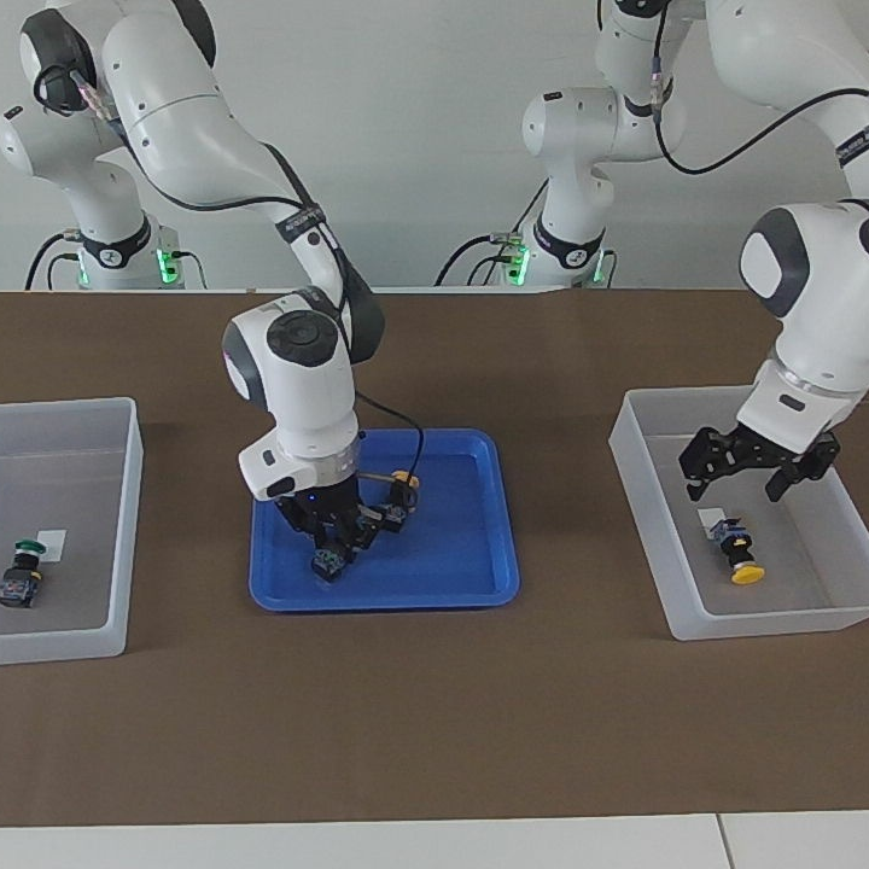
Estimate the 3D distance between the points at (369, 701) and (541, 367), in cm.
58.4
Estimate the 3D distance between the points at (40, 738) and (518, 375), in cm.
80.9
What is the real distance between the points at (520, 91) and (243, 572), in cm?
126.6
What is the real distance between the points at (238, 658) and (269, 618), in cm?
5.9
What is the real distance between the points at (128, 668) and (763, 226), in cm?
81.6
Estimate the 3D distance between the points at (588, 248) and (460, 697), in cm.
82.9
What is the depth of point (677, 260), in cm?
205.4
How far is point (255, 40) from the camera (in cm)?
152.4
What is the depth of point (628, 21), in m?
0.965
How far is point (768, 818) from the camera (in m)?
0.790
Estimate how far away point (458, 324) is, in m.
1.210
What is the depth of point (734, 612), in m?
0.924
